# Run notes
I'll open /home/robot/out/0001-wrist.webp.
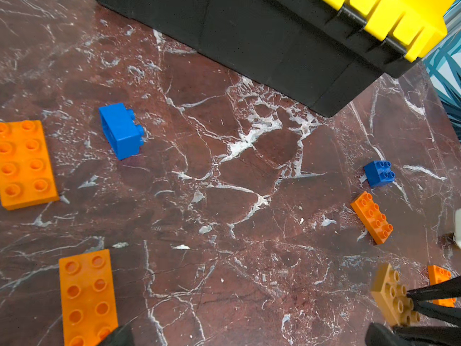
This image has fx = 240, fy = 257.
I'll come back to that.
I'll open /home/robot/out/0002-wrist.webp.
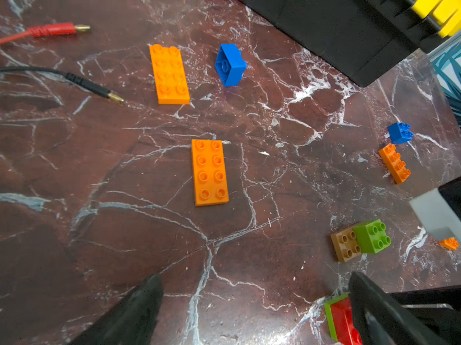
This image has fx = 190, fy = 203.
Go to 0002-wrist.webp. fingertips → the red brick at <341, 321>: 161 mm
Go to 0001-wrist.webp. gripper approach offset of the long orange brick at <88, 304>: 59 mm
